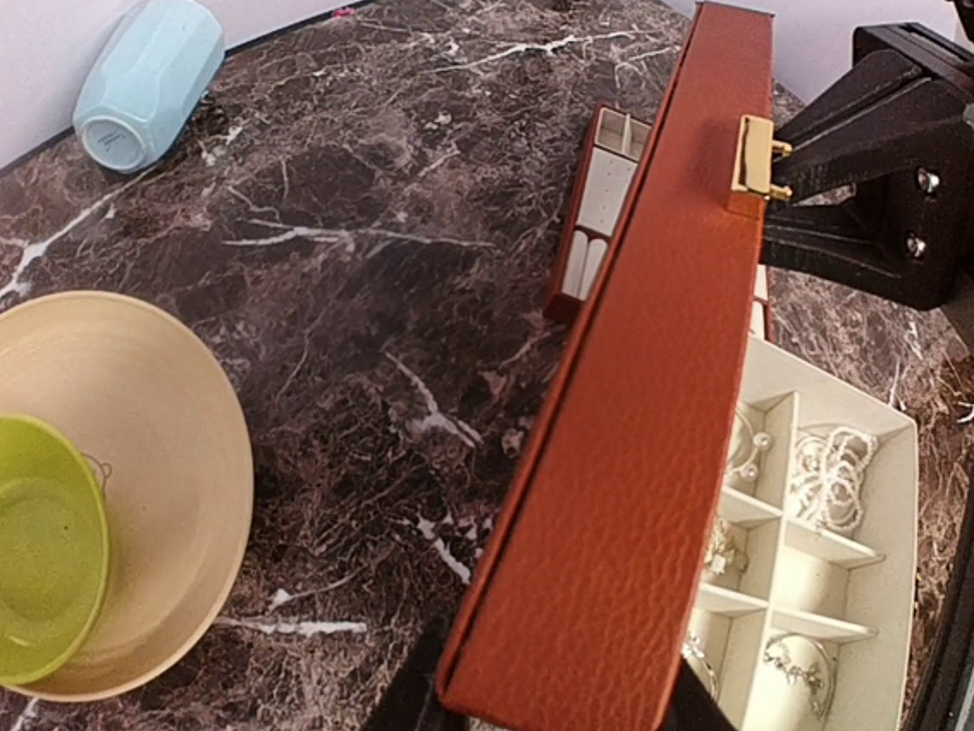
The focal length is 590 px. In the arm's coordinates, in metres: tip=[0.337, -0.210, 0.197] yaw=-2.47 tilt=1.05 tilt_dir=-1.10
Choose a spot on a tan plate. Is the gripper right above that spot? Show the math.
Tan plate: at (100, 365)
Where the gripper would land: (545, 638)
Offset right in the image: about -0.179 m
Offset up in the image: about 0.117 m
Image right, in the arm's axes = (cos(yaw), sin(yaw)) = (cos(-2.47), sin(-2.47)) = (-0.783, -0.622)
Image up, in the arm's axes = (-sin(yaw), cos(yaw)) = (0.622, -0.783)
Move = offset right * image right + offset up * image up = -0.179 * (-0.783, -0.622) + 0.117 * (0.622, -0.783) = (0.213, 0.020) m
New position = tip + move = (0.337, -0.210) + (0.213, 0.020) = (0.550, -0.190) m
Distance to move = sqrt(0.213^2 + 0.020^2) = 0.214 m
Lined up (within 0.02 m)? 0.214 >= 0.02, so no
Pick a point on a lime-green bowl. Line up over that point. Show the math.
Lime-green bowl: at (50, 511)
Where the gripper would land: (545, 638)
Offset right in the image: about -0.180 m
Offset up in the image: about 0.036 m
Image right, in the arm's axes = (cos(yaw), sin(yaw)) = (cos(-2.47), sin(-2.47)) = (-0.783, -0.622)
Image up, in the arm's axes = (-sin(yaw), cos(yaw)) = (0.622, -0.783)
Move = offset right * image right + offset up * image up = -0.180 * (-0.783, -0.622) + 0.036 * (0.622, -0.783) = (0.163, 0.084) m
New position = tip + move = (0.337, -0.210) + (0.163, 0.084) = (0.500, -0.126) m
Distance to move = sqrt(0.163^2 + 0.084^2) = 0.183 m
Lined up to begin with (within 0.02 m)? 0.183 >= 0.02, so no
